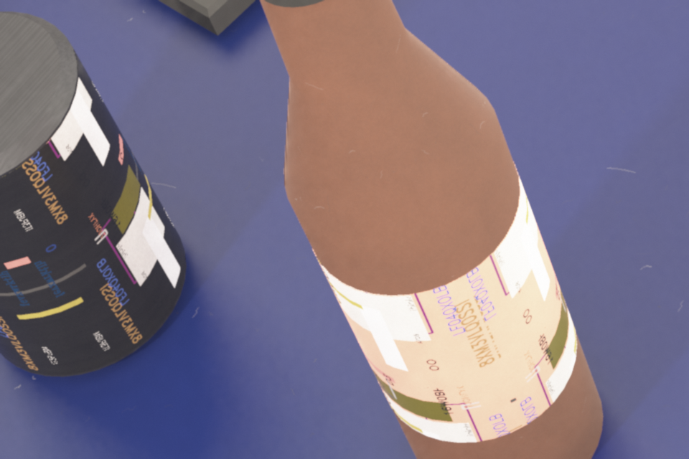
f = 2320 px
The estimated depth of point column 171, row 242 from the camera is 30.9 inches.
Point column 414, row 422 and point column 34, row 278 sit about 5.5 inches from each other.
The depth of point column 34, row 278 is 29.1 inches.
Point column 524, row 390 appears at a camera distance of 26.1 inches.
From the viewpoint of this photo, point column 13, row 224 is 28.3 inches away.
The vector from point column 537, row 424 to point column 13, row 224 has a length of 6.9 inches.
